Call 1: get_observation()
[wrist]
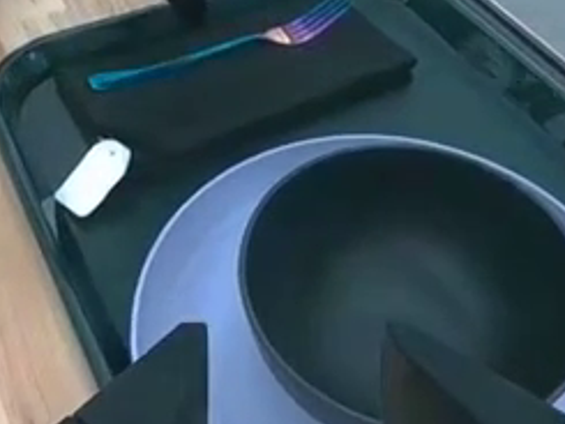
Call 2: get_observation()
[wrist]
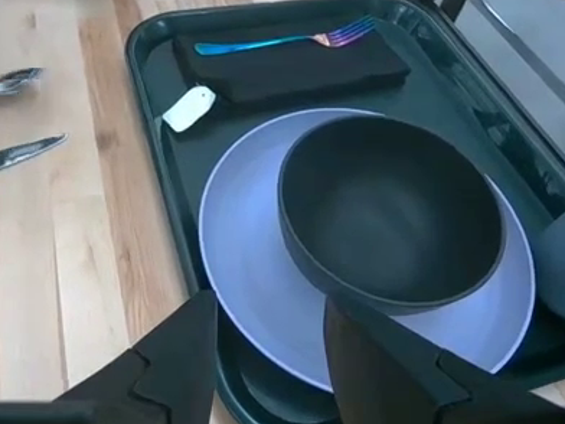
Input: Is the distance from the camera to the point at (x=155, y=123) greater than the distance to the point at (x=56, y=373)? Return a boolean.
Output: True
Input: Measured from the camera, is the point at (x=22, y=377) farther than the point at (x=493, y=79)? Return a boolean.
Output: False
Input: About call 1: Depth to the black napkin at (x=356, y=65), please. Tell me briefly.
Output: That's 542 millimeters.
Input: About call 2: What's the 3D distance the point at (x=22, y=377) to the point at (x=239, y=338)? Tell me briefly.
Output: Best guess: 148 millimeters.
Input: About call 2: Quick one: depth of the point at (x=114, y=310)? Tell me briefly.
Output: Approximately 326 millimeters.
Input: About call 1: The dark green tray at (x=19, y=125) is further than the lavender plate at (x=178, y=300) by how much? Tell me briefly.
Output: 109 millimeters behind.
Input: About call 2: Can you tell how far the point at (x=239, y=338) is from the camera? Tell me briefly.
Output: It's about 325 millimeters away.
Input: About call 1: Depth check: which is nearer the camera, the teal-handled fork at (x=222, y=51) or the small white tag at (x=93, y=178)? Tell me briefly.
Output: The small white tag sits closer.
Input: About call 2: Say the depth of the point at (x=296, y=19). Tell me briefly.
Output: 555 millimeters or so.
